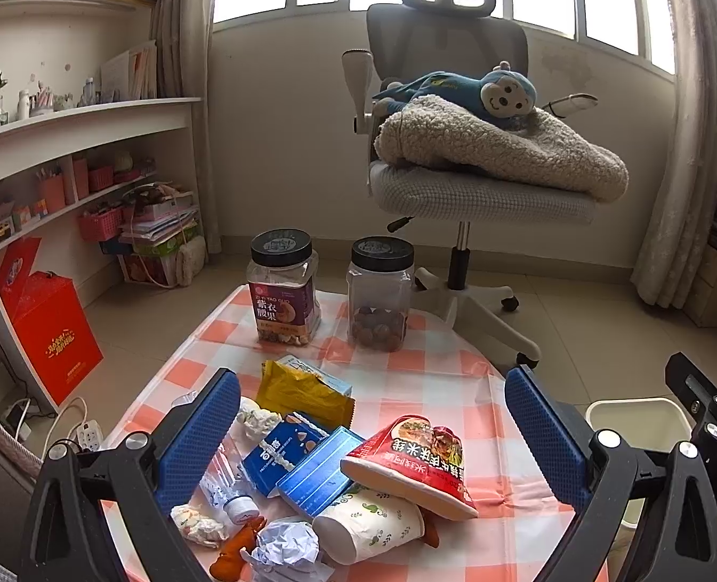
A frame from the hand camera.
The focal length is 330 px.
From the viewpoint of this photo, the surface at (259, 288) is 47.6 cm away.
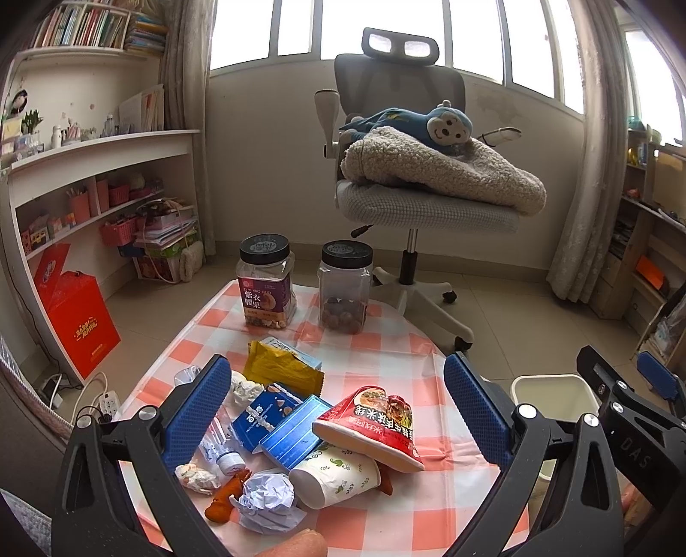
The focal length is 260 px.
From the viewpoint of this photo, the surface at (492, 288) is 121.2 cm away.
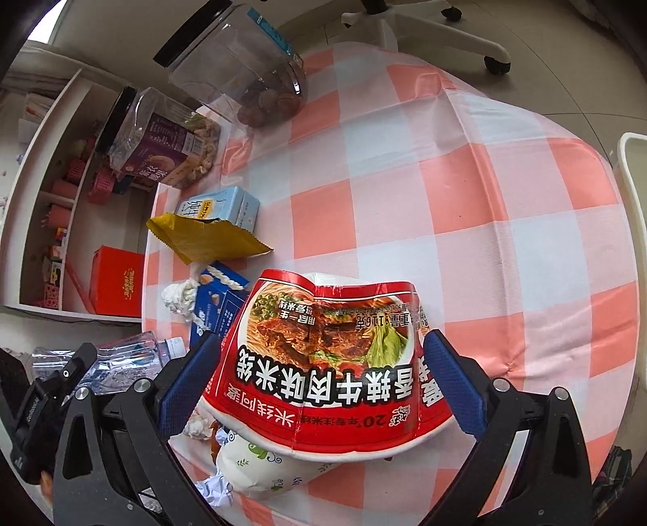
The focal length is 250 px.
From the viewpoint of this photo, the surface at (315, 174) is 20.3 cm away.
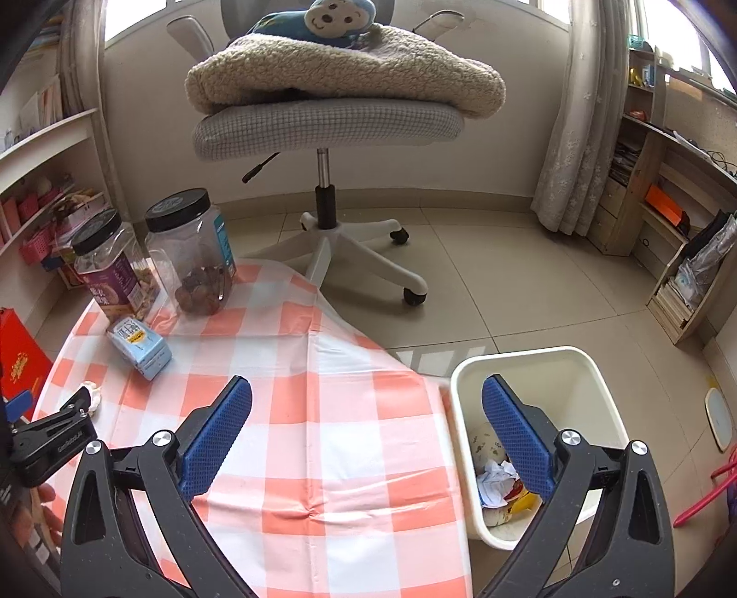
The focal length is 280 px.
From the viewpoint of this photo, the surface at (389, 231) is 92.3 cm away.
